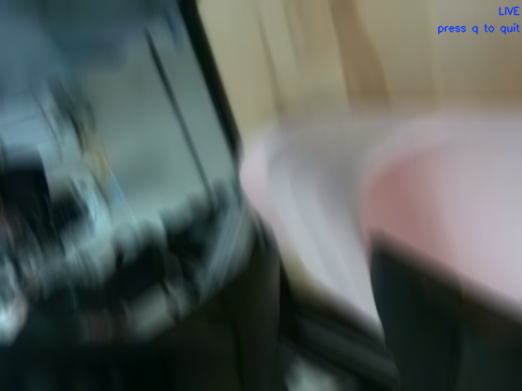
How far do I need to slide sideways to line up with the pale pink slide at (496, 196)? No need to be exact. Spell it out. Seven centimetres right.
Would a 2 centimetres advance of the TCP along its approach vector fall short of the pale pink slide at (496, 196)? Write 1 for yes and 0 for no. 1
